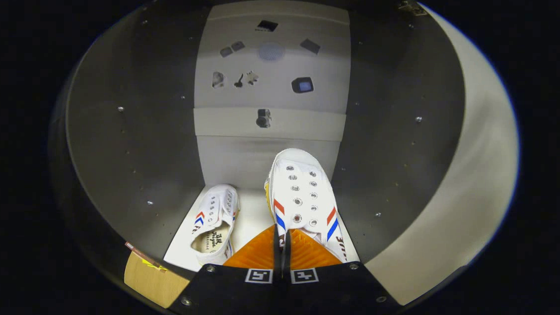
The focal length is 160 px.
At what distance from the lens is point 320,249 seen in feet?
0.313

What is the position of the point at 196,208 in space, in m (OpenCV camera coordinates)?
(-0.194, 0.134, 0.325)

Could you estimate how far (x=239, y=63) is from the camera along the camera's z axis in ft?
0.948

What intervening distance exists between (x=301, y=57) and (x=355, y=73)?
0.402ft

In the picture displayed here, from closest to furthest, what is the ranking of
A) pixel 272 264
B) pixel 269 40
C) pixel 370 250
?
1. pixel 272 264
2. pixel 370 250
3. pixel 269 40

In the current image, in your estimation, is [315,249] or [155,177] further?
[155,177]

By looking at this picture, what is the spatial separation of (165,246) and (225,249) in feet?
0.452

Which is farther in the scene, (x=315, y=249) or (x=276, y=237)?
(x=276, y=237)

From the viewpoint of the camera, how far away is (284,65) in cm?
29.5

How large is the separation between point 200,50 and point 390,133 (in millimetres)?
420

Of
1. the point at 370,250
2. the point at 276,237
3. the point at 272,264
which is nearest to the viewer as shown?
the point at 272,264

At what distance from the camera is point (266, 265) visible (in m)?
0.077

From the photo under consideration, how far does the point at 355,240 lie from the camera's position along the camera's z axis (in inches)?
9.56

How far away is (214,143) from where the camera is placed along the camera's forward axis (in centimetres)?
35.9

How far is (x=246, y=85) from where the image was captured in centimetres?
31.0

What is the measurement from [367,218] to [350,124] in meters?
0.213

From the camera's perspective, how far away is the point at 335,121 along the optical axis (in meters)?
0.340

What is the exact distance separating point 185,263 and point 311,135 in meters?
0.389

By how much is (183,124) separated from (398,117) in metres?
0.372

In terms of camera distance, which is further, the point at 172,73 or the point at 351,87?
the point at 351,87

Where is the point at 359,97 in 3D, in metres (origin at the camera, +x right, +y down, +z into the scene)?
(0.152, -0.132, 0.265)

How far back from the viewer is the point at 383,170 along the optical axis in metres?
0.198

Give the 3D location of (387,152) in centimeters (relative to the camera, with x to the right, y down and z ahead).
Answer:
(14.7, -0.8, 18.8)
